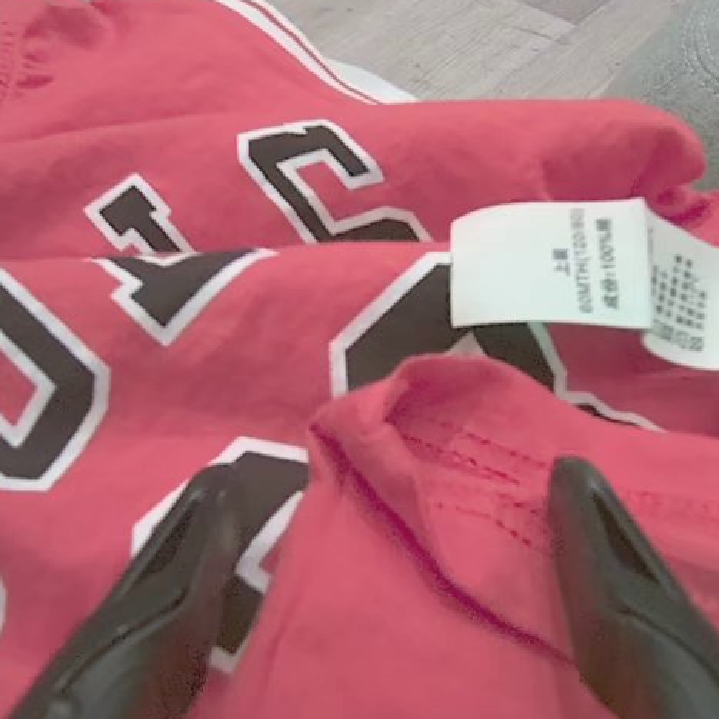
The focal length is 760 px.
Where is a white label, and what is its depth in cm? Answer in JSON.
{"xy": [548, 257], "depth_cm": 13.4}
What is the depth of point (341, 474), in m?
0.114
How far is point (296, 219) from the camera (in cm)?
15.2
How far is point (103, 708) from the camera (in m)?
0.073
